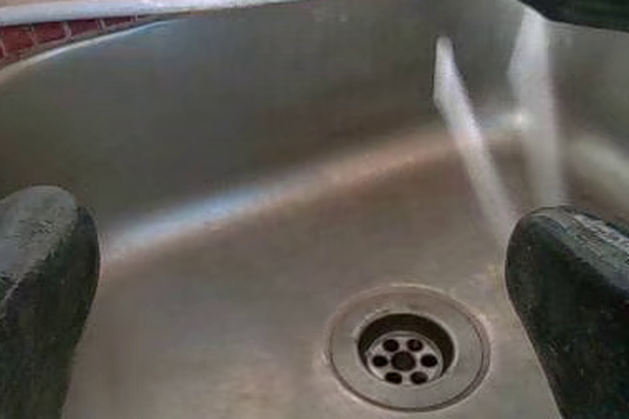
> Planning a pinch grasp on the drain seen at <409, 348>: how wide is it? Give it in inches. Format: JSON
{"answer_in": 3.3}
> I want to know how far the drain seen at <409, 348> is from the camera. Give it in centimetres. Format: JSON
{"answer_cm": 37.1}
